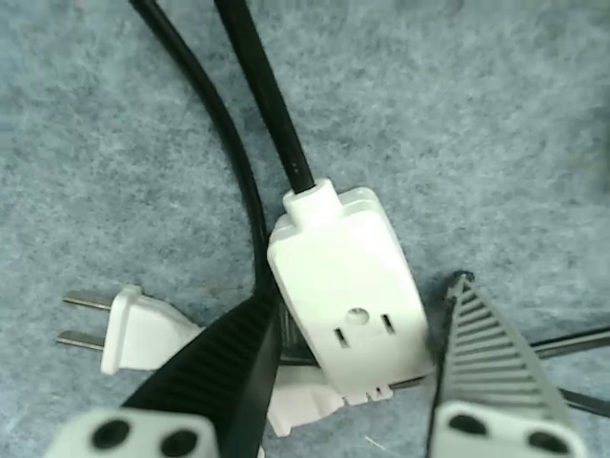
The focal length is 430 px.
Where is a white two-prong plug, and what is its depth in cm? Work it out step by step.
Position in the image: (147, 329)
Opposite edges: (102, 358), (145, 295)
Size in pixels = √((145 − 102)² + (358 − 295)²) = 76 px
Physical size ≈ 2.1 cm
Depth = focal length × physical size ÷ size in pixels = 430 × 2.1 ÷ 76 = 11.9 cm
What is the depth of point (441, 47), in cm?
9.0
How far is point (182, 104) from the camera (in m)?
0.100
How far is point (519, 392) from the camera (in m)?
0.081
